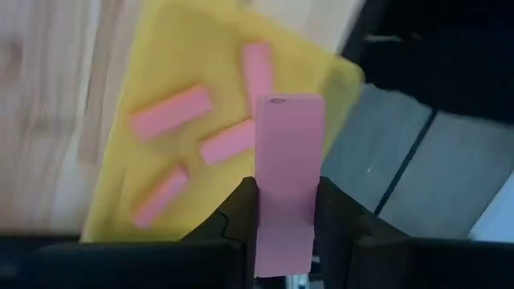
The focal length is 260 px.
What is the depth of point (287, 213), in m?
0.10
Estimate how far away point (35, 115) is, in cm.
21.5
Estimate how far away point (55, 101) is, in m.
0.22
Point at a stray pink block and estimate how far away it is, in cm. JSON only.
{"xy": [152, 208], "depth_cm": 28.2}
